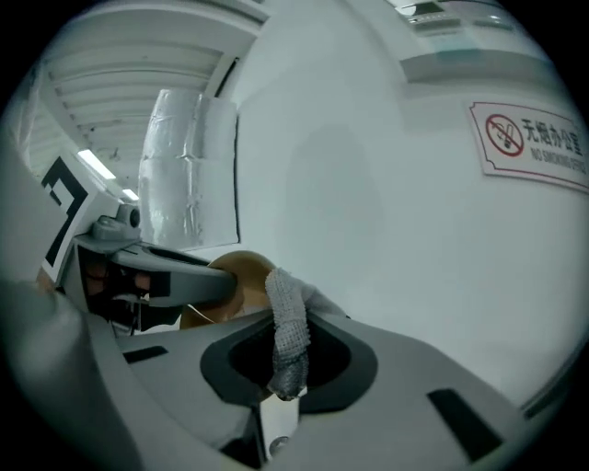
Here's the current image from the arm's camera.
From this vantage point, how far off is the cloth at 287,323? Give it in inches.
Around 3.1 inches.
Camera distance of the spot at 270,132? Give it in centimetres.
Around 36.1 centimetres.
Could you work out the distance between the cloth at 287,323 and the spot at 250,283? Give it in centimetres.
Around 6.9 centimetres.
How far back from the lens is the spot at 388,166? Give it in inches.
Around 6.9 inches.
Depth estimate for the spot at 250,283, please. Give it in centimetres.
Around 13.6 centimetres.
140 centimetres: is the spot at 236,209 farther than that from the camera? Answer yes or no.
No.
